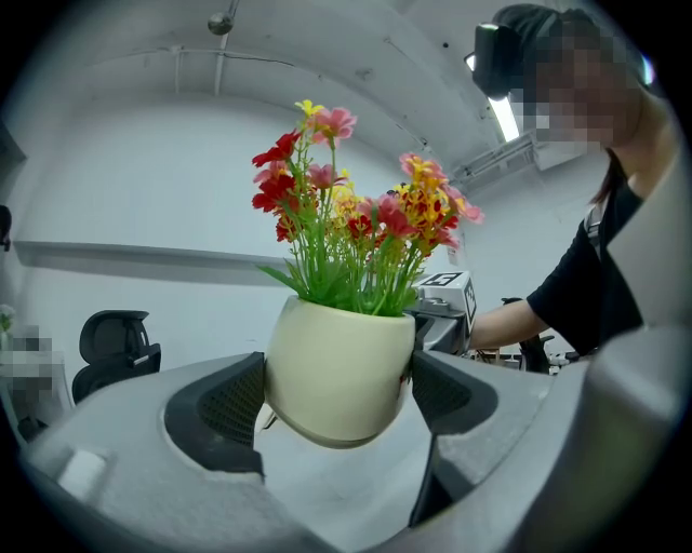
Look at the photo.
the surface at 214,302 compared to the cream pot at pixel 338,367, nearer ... cream pot at pixel 338,367
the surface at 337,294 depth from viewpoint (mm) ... 87
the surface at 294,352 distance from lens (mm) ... 67
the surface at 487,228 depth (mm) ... 2283
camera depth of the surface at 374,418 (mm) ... 63
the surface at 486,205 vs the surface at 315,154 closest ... surface at 315,154
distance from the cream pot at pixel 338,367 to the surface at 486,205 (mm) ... 3660
